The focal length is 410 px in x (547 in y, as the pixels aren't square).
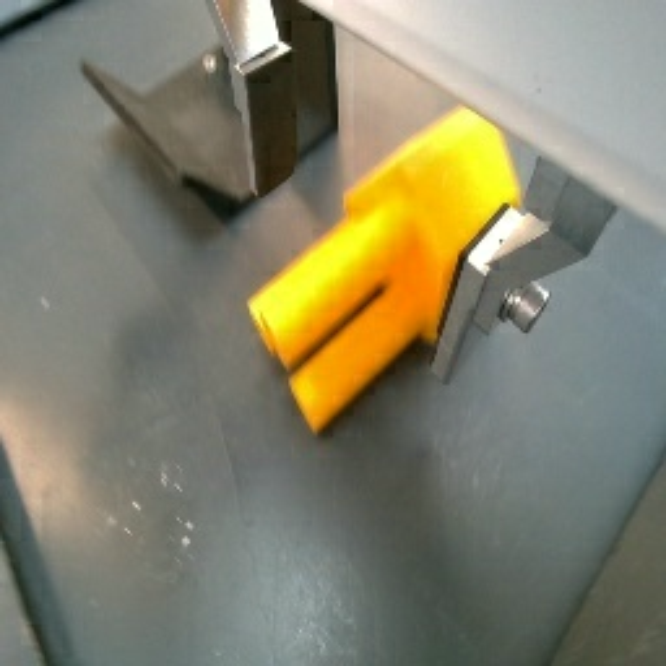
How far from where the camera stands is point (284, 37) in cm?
24.3

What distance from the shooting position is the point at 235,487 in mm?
163

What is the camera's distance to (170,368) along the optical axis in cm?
19.1

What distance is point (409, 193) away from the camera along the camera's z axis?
5.59 inches

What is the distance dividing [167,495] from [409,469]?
9.7cm

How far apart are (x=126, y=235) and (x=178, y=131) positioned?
0.211ft

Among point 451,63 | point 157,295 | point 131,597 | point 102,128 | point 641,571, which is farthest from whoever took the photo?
point 102,128

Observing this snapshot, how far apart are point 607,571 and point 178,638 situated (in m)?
0.146

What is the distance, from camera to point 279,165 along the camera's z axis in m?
0.147

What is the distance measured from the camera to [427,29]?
0.072m

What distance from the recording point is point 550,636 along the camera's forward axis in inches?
5.24

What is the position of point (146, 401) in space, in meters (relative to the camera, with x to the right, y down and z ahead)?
(-0.081, 0.023, 0.184)

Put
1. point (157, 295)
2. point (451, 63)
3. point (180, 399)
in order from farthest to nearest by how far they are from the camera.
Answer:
point (157, 295) → point (180, 399) → point (451, 63)

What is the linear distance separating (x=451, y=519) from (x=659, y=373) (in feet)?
0.340

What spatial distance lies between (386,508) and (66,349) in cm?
16.4

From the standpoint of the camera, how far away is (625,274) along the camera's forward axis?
19.4 cm

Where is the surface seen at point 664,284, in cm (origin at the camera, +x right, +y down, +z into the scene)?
(16.0, -1.8, 19.0)

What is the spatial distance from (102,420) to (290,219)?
0.393ft

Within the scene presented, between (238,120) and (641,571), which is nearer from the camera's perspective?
(641,571)

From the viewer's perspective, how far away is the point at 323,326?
0.471 ft

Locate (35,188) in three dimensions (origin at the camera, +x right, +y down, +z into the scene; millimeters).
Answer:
(-185, -71, 258)

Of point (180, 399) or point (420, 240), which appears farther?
point (180, 399)
